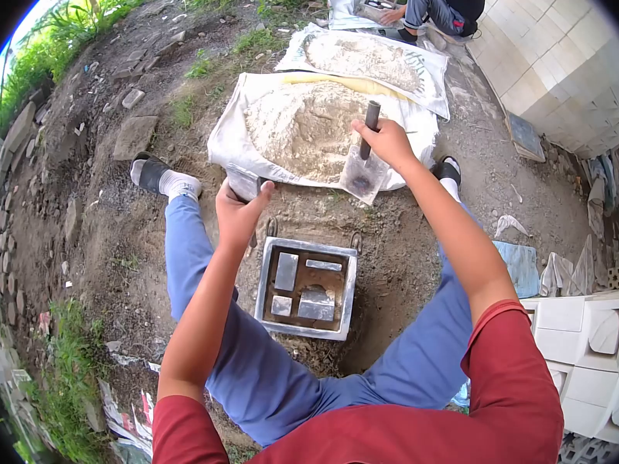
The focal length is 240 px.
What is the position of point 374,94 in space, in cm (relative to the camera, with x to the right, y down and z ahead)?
(27.1, -59.0, 87.2)

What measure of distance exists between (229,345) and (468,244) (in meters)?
0.427

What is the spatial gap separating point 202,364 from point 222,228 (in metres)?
0.219

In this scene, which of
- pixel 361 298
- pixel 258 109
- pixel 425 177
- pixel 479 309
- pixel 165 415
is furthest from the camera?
pixel 258 109

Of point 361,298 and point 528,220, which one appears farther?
point 528,220

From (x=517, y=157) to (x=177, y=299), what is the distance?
1.555 meters

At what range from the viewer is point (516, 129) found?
0.846 meters

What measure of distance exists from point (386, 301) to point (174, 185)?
2.479ft

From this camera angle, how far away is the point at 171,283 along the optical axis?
40.6 centimetres

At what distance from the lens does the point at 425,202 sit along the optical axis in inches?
14.36

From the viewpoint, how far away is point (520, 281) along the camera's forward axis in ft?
2.418

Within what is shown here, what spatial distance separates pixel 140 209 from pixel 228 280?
65.2cm

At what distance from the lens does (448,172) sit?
29.90 inches

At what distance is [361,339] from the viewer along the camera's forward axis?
0.683 meters

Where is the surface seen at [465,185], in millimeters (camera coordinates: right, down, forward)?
(643, -196, 818)

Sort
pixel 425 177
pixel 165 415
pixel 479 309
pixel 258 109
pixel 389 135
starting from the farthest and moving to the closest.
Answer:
pixel 258 109 → pixel 389 135 → pixel 425 177 → pixel 479 309 → pixel 165 415

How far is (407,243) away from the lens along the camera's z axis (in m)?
0.771

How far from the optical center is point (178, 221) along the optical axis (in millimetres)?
537

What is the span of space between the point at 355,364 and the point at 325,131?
2.613 ft

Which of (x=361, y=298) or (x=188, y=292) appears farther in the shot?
(x=361, y=298)

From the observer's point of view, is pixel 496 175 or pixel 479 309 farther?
pixel 496 175

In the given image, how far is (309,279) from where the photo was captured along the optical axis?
0.668 metres

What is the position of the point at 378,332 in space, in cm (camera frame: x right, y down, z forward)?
(22.0, 32.4, 69.7)
